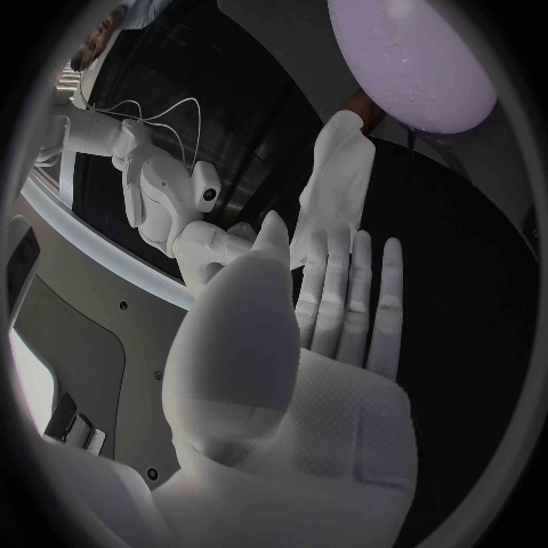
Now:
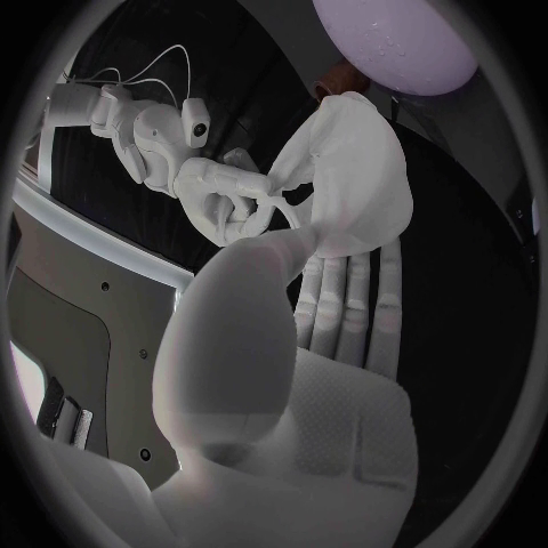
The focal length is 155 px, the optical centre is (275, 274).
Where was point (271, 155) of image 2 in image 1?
[288, 185]
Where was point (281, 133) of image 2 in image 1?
[297, 162]
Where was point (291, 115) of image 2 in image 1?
[306, 145]
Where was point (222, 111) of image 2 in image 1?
[239, 142]
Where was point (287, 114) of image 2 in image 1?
[302, 144]
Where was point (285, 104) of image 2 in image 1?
[300, 134]
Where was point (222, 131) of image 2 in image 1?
[239, 162]
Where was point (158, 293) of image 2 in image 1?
[175, 317]
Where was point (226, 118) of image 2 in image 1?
[244, 149]
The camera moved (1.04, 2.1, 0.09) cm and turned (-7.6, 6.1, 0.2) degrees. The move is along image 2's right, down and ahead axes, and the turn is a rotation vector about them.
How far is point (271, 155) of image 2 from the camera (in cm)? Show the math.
Same point in image 1: (288, 185)
Lens distortion: too large to triangulate
Depth ≈ 90.5 cm
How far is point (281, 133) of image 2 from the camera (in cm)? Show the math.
Same point in image 1: (297, 162)
Lens distortion: too large to triangulate
Depth ≈ 84.9 cm
